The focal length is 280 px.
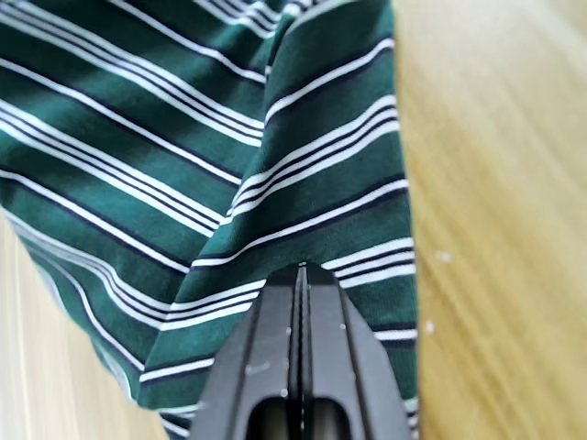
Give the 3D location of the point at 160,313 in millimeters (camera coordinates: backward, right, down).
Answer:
(-109, -54, 29)

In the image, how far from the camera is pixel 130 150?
11.5 centimetres

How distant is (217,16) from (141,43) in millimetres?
34

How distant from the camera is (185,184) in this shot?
0.113m

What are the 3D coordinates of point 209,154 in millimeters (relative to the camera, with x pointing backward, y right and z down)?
(-113, -36, -35)

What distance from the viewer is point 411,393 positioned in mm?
89

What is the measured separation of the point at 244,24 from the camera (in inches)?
4.28

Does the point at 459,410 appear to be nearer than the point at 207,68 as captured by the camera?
Yes

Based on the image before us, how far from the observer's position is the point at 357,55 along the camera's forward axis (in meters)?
0.090

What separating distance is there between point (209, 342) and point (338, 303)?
57 mm

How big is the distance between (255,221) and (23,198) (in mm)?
105

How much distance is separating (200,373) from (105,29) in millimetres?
149

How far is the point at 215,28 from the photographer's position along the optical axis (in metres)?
0.112

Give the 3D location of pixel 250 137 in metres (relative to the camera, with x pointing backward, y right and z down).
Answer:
(-0.110, -0.019, -0.041)

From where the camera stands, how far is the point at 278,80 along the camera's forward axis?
0.096 meters

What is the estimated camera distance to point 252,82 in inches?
4.42

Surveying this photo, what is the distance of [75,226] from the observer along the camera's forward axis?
0.115 metres

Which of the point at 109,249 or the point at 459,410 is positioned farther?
the point at 109,249

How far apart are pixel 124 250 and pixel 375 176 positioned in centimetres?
10.0

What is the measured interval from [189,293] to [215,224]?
0.028m
